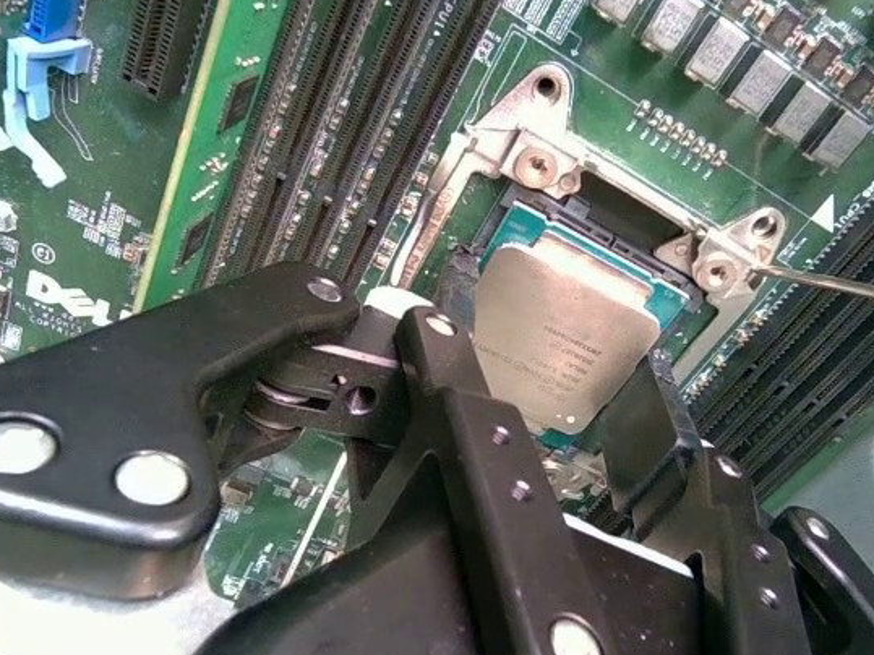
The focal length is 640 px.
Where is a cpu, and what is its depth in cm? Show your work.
Location: (569, 328)
Edges: (479, 261), (629, 376)
Size in the image = √((629 − 479)² + (376 − 261)²) = 189 px
True size ≈ 4.5 cm
Distance from the camera = focal length × true size / size in the image = 640 × 4.5 / 189 = 15.2 cm
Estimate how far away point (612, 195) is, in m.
0.135
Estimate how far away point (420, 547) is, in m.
0.071
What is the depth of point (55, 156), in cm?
13.4
